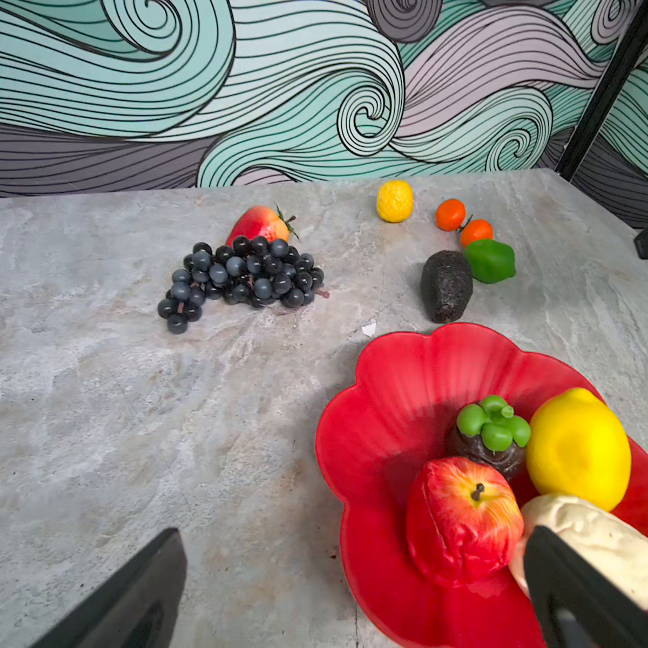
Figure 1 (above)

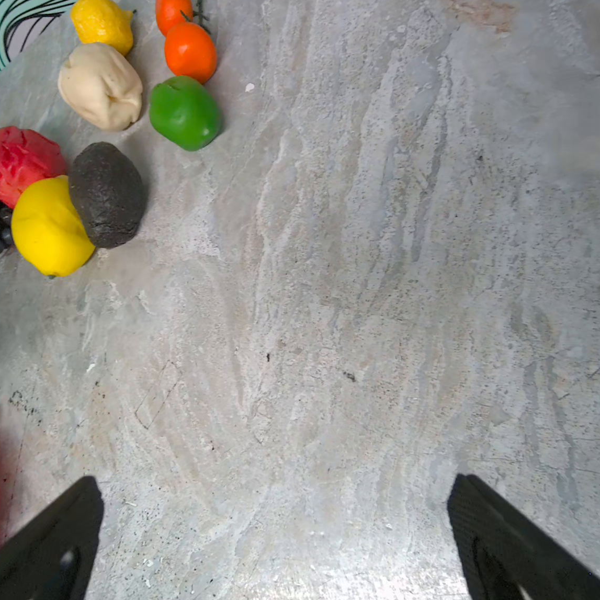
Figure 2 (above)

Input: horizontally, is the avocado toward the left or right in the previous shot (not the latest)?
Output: right
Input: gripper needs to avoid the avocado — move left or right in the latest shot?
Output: right
